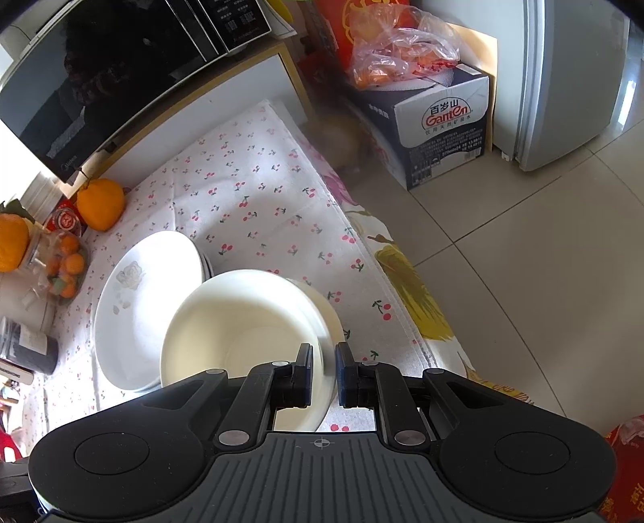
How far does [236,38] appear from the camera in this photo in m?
0.336

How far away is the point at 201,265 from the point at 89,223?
35.5cm

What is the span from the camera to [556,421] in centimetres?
5.0

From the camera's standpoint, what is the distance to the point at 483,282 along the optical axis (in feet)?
1.713

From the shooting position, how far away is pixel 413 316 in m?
0.224

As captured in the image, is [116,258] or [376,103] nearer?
[116,258]

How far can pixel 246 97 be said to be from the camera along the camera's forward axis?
0.466 meters

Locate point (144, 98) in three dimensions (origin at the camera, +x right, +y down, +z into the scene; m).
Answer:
(-0.282, -0.285, 0.352)

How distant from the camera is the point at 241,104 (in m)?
0.473

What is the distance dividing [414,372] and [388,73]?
1.760ft

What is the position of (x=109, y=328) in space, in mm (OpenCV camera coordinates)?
(-248, 59, 283)

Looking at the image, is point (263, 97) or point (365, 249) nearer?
point (365, 249)

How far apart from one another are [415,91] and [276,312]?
52.0cm

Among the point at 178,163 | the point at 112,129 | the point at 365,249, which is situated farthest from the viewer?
the point at 178,163

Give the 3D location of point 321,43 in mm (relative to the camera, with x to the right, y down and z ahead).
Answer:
(-3, -563, 562)

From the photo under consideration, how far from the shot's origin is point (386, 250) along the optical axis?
0.268 metres

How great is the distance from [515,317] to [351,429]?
17.15 inches

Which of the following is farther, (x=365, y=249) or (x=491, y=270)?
(x=491, y=270)

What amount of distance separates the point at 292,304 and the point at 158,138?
490 mm

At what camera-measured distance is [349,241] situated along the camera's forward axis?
272 millimetres

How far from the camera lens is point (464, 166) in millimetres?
646

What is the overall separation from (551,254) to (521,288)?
0.378 ft

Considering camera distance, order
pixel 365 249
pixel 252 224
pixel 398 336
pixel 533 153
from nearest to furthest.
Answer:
pixel 398 336, pixel 365 249, pixel 252 224, pixel 533 153
